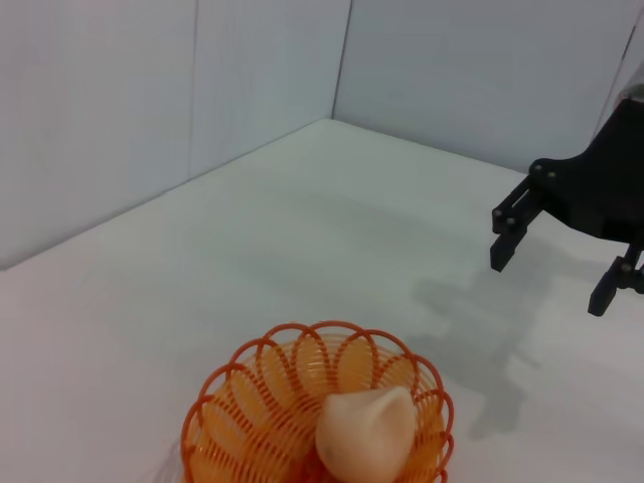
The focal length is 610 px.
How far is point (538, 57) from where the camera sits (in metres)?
0.856

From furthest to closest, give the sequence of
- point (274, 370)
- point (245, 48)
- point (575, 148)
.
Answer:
1. point (575, 148)
2. point (245, 48)
3. point (274, 370)

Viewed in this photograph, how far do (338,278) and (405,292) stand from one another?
0.062m

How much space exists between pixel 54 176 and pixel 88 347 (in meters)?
0.159

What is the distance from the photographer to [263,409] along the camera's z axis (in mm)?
376

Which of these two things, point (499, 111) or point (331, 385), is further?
point (499, 111)

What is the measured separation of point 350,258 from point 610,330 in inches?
9.70

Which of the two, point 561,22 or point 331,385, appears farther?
point 561,22

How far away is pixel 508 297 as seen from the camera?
23.14 inches

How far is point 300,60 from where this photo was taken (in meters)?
0.848

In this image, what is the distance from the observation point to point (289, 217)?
2.157 ft

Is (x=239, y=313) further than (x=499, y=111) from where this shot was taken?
No

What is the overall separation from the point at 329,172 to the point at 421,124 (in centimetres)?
24.7

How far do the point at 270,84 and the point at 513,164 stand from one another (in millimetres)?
386

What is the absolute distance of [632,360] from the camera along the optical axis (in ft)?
1.735

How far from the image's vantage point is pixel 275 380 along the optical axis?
1.266 ft

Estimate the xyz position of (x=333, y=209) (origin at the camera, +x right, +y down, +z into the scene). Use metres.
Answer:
(0.021, -0.039, 0.694)

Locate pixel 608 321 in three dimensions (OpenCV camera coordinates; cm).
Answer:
(27.4, 7.2, 57.8)

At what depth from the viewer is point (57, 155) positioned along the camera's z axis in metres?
0.501

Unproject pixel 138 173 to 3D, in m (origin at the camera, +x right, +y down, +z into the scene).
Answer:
(-0.174, -0.070, 0.606)

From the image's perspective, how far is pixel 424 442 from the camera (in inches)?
14.34

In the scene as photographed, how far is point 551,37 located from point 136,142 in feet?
1.912

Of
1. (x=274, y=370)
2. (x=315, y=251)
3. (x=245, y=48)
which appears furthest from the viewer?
(x=245, y=48)
